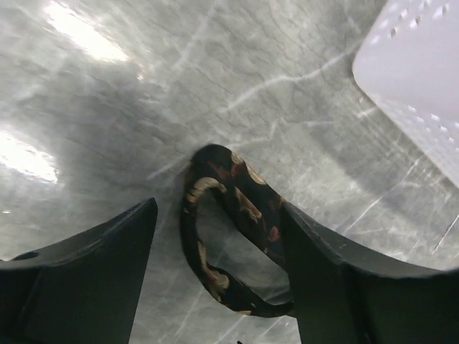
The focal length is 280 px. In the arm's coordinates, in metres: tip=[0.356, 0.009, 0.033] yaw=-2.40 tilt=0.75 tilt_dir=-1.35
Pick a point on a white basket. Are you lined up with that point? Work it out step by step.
White basket: pixel (405, 67)
Where the gripper would land if lowered vertically: (204, 195)
Error right in the picture ≈ 0.081 m
Error up in the picture ≈ 0.071 m
Picture right, in the arm's axes = (cos(yaw), sin(yaw)) = (cos(-2.40), sin(-2.40)) = (-0.737, -0.675)
Picture up, in the arm's axes = (-sin(yaw), cos(yaw)) = (0.675, -0.737)
Move = error right · picture right + error up · picture up = 0.081 · (-0.737, -0.675) + 0.071 · (0.675, -0.737) = (-0.012, -0.107) m
Target = tip + move = (0.356, 0.009) + (-0.012, -0.107) = (0.344, -0.098) m
Distance to move = √((-0.012)² + (-0.107)²) = 0.108 m
Lined up (within 0.02 m)? 0.108 ≥ 0.02, so no
